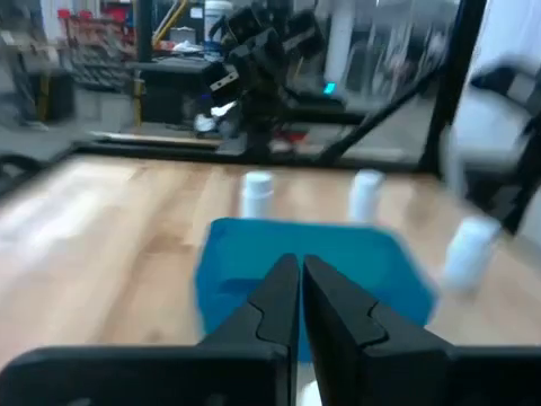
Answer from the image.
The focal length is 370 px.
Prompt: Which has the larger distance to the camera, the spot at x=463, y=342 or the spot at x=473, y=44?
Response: the spot at x=473, y=44

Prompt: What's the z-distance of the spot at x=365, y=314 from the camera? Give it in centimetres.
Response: 6.8 cm

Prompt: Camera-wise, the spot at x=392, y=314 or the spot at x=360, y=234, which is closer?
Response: the spot at x=392, y=314

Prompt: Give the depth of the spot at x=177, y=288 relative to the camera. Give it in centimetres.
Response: 37.8 cm

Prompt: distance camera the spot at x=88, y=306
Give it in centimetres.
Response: 34.8 cm

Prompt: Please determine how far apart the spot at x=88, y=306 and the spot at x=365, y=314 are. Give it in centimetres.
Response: 34.9 cm

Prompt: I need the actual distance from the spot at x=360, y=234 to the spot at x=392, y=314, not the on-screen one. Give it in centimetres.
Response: 32.4 cm

